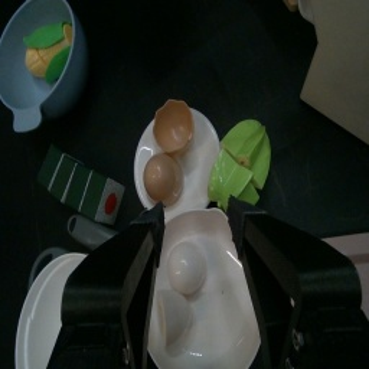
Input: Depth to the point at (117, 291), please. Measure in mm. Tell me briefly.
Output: The point at (117, 291) has a depth from the camera of 73 mm.
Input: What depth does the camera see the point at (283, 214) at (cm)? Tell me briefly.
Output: Measured from the camera, the point at (283, 214) is 24.0 cm away.
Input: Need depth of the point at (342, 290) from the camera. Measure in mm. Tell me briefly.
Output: The range from the camera to the point at (342, 290) is 70 mm.
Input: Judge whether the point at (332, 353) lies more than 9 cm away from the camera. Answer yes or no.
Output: no
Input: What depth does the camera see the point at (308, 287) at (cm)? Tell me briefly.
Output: The point at (308, 287) has a depth from the camera of 7.1 cm.
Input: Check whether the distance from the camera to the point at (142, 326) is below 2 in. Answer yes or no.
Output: no
